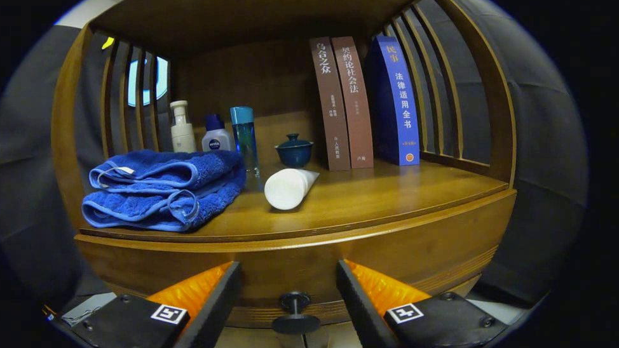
Query: Compared with the white tube at pixel (289, 187), is pixel (367, 34) closer to the camera? Reply YES or NO.
Result: NO
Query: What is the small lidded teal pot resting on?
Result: The small teal pot is resting on the wooden shelf.
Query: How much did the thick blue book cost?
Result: The photo doesn't show what the blue book cost, so I can't tell.
Query: If I'm looking through this camera, how far away is the folded blue towel at pixel (164, 189) (inches)? Number only.
Result: 6.6
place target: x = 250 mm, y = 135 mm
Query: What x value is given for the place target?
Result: The place target's x value is 250 mm.
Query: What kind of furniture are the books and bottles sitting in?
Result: A wooden shelf unit with slatted sides
